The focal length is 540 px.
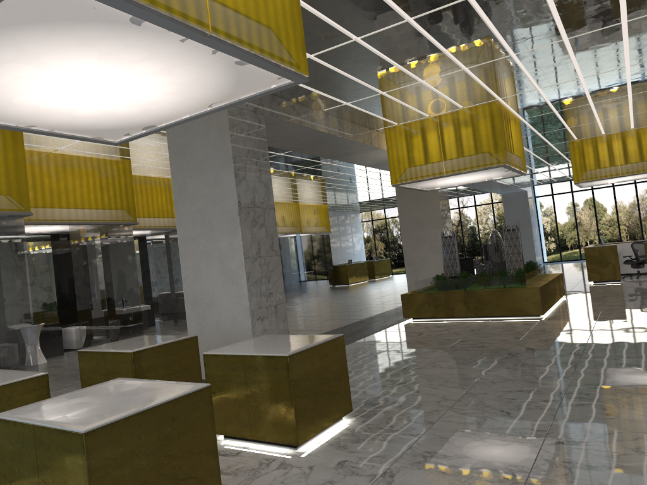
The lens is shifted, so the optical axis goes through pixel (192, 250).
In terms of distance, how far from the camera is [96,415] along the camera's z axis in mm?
4362

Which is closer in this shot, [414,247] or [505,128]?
[505,128]

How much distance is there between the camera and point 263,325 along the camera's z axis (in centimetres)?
1057

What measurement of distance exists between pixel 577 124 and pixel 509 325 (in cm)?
978

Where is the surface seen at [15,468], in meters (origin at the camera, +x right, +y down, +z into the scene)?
(-1.50, 1.84, 4.56)

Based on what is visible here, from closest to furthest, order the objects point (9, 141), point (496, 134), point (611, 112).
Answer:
1. point (9, 141)
2. point (496, 134)
3. point (611, 112)

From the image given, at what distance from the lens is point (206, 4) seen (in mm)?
4452

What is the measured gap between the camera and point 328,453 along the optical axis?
20.2 feet

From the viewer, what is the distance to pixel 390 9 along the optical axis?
325 inches

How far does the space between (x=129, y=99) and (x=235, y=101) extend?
1255mm

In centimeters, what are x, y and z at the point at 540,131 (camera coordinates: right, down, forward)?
(1247, -429, 1930)

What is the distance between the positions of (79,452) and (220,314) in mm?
6877

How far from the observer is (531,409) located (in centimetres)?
696

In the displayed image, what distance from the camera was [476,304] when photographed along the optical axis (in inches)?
599

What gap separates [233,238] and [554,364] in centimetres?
592

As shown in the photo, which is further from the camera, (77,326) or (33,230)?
(77,326)

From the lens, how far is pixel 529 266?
17.5m

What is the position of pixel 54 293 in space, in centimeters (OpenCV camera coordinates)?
(-435, 135, 1701)

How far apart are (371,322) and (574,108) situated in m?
8.88

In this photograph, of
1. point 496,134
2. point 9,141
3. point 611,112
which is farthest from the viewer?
point 611,112

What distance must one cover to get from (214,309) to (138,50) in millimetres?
6905

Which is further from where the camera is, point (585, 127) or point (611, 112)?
point (585, 127)

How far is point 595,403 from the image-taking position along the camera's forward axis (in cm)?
694
